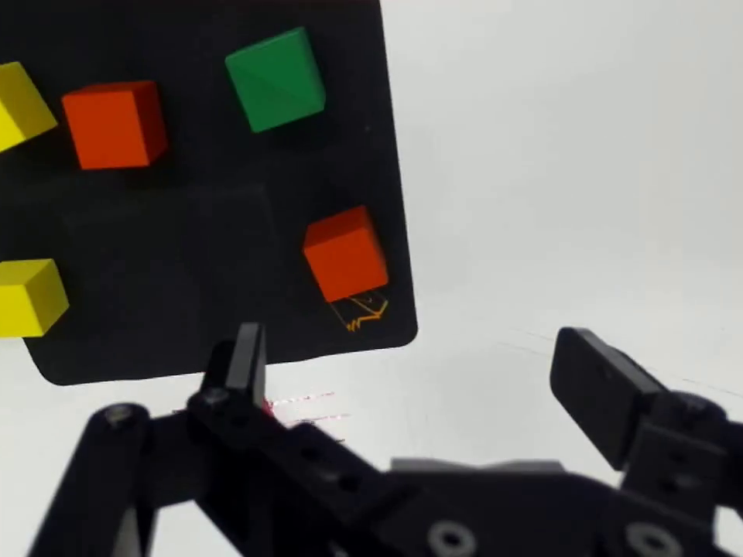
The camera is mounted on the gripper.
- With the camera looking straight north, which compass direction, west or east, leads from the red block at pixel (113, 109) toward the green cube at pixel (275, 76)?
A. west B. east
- B
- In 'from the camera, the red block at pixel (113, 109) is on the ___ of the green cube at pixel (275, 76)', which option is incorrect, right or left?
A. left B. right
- B
